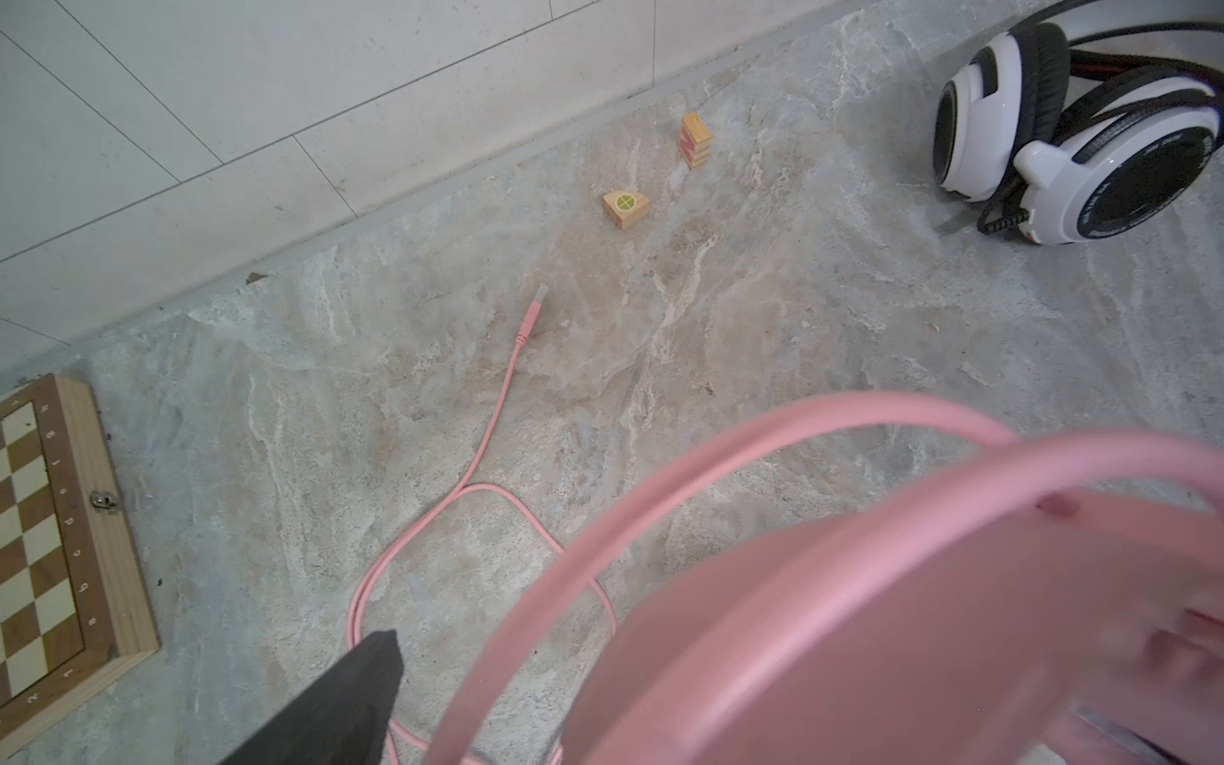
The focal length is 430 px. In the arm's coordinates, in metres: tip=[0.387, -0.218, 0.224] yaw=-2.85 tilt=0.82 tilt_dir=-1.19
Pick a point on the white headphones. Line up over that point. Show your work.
White headphones: at (1073, 173)
Where the gripper would land: (616, 598)
Offset right in the image ≈ 0.307 m
Offset up in the image ≈ 0.242 m
Image right, in the arm's axes = (cos(yaw), sin(yaw)) = (cos(-2.85), sin(-2.85)) = (-0.958, -0.287)
Image up, in the arm's axes = (-sin(yaw), cos(yaw)) = (0.287, -0.958)
Move = offset right × image right + offset up × image up = 0.307 × (-0.958, -0.287) + 0.242 × (0.287, -0.958) = (-0.225, -0.320) m
Target = tip + move = (0.387, -0.218) + (-0.225, -0.320) = (0.162, -0.538) m
Distance to move = √((-0.225)² + (-0.320)²) = 0.391 m
Lined up to begin with (within 0.02 m)? 0.391 ≥ 0.02, so no
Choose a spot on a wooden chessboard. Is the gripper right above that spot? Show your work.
Wooden chessboard: at (104, 639)
Where the gripper would land: (616, 598)
Offset right in the image ≈ -0.351 m
Offset up in the image ≈ -0.020 m
Image right, in the arm's axes = (cos(yaw), sin(yaw)) = (cos(-2.85), sin(-2.85)) = (-0.958, -0.287)
Image up, in the arm's axes = (-sin(yaw), cos(yaw)) = (0.287, -0.958)
Move = offset right × image right + offset up × image up = -0.351 × (-0.958, -0.287) + (-0.020) × (0.287, -0.958) = (0.331, 0.120) m
Target = tip + move = (0.387, -0.218) + (0.331, 0.120) = (0.718, -0.098) m
Distance to move = √(0.331² + 0.120²) = 0.352 m
Lined up (within 0.02 m)? 0.352 ≥ 0.02, so no
